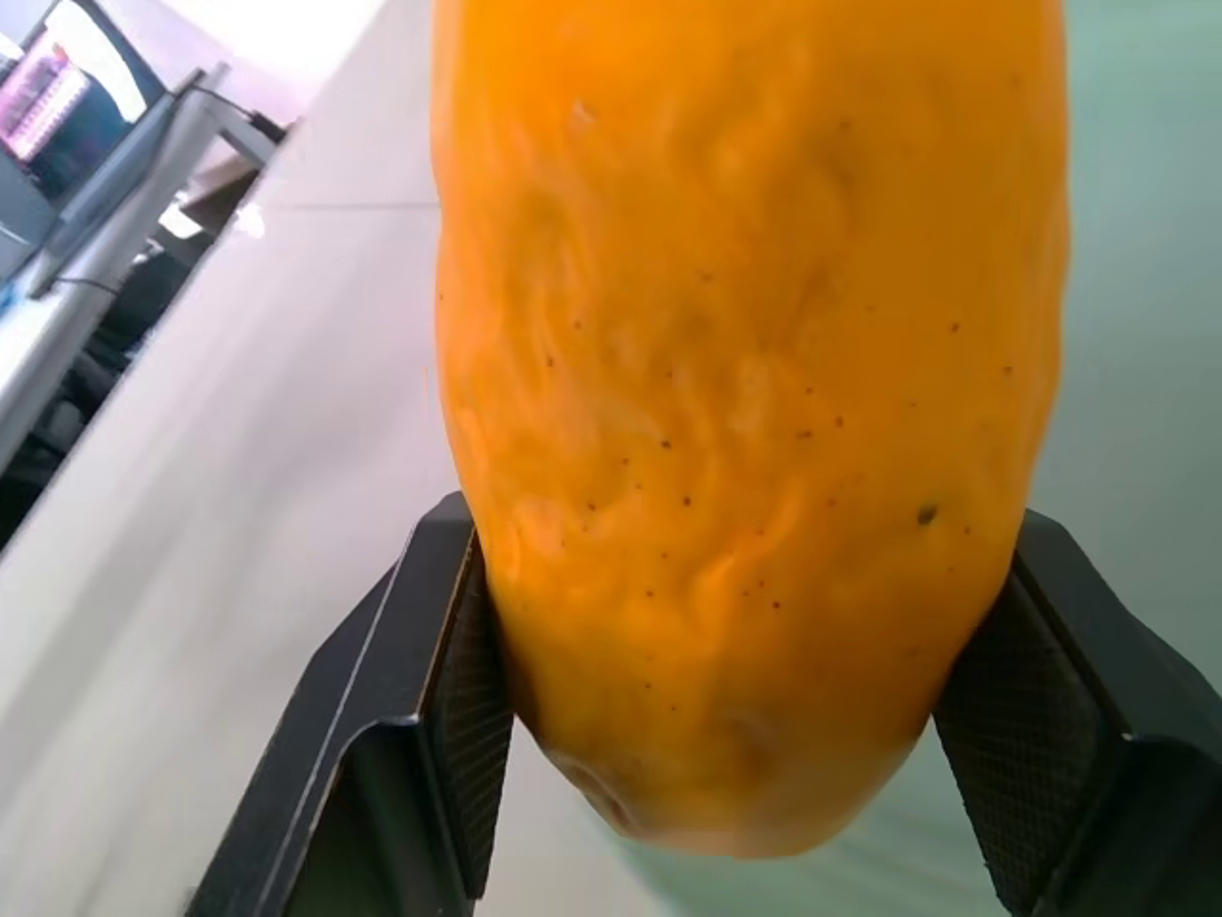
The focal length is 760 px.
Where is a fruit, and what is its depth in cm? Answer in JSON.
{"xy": [745, 402], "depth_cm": 5.3}
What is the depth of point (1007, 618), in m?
0.067
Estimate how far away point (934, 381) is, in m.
0.054
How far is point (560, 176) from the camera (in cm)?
5.3
